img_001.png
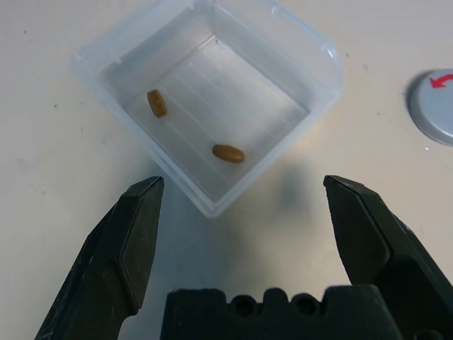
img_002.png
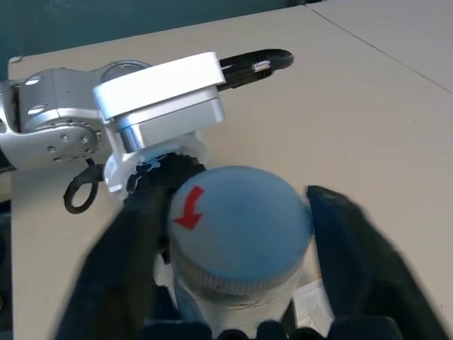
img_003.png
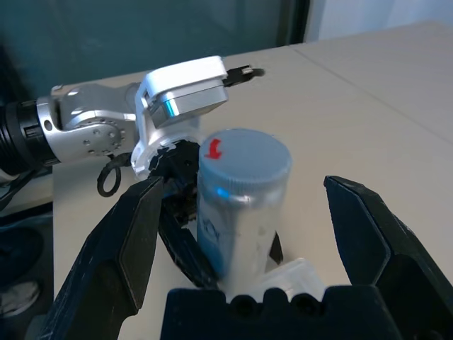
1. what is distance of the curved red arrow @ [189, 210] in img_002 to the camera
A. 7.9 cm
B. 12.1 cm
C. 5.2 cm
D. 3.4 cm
B
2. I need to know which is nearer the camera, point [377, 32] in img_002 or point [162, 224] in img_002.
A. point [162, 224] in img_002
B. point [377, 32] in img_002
A
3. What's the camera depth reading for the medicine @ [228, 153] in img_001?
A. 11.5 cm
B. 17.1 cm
B
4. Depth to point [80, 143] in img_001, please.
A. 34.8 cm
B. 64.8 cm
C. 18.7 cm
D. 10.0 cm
C
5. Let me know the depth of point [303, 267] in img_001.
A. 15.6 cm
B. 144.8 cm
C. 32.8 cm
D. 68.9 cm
A
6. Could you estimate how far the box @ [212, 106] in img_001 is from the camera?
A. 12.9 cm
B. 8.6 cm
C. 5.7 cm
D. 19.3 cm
D
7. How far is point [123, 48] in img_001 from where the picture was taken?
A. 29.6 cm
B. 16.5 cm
B
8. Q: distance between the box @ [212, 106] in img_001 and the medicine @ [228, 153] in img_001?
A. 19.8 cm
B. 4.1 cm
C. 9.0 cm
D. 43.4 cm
B
